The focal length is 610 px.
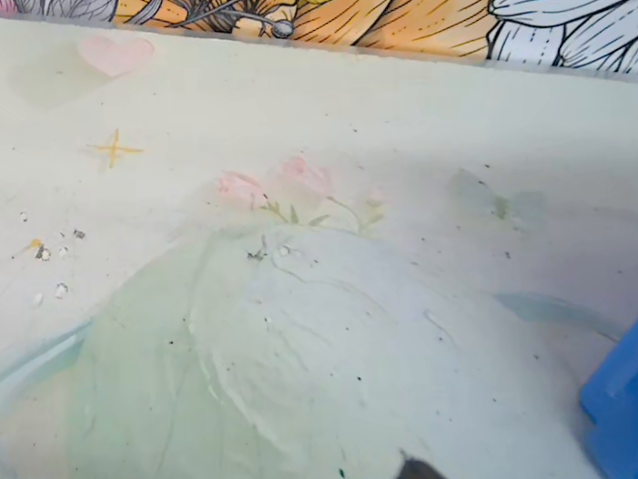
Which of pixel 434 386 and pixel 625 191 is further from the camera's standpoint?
pixel 625 191

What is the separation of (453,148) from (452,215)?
0.050m

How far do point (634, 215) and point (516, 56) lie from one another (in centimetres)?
16.6

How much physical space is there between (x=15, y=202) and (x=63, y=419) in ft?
0.367

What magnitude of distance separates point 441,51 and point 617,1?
0.342ft

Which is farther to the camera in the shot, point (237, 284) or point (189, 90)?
point (189, 90)

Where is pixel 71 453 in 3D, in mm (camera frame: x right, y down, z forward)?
(-84, 70, 206)

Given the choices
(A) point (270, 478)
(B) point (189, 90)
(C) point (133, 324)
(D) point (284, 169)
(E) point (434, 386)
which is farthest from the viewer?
(B) point (189, 90)

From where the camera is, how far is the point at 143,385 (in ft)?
0.759

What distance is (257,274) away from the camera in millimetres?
282

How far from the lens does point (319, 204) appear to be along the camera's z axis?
0.323 m

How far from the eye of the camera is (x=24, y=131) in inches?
12.18

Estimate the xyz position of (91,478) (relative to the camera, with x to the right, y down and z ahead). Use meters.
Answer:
(-0.075, 0.076, 0.203)

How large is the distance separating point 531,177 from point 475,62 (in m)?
0.147

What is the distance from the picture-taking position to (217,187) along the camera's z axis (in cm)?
31.5

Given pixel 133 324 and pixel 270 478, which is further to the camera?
pixel 133 324

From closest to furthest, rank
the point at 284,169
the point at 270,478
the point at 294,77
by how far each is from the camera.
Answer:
1. the point at 270,478
2. the point at 284,169
3. the point at 294,77

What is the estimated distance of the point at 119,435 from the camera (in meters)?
0.216

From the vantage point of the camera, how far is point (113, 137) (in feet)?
1.055

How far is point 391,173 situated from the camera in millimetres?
353

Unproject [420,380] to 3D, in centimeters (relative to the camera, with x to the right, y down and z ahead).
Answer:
(3.3, 4.8, 26.8)

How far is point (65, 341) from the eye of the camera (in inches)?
9.20

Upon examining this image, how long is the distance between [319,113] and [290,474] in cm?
20.9
